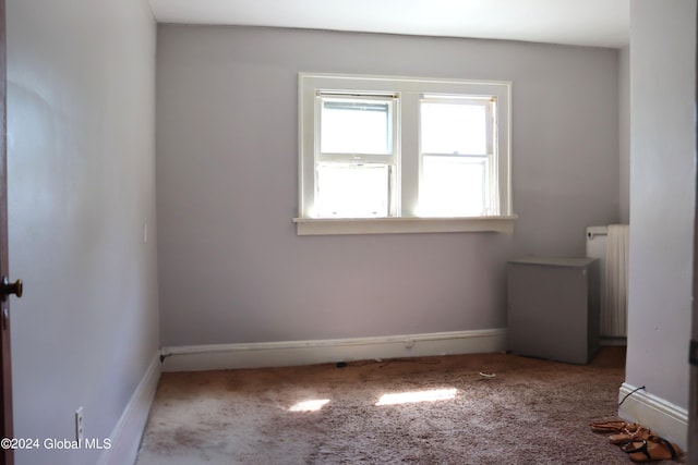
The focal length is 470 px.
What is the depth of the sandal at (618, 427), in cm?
231.4
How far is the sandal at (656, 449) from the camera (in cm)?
208.0
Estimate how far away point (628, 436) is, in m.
2.201
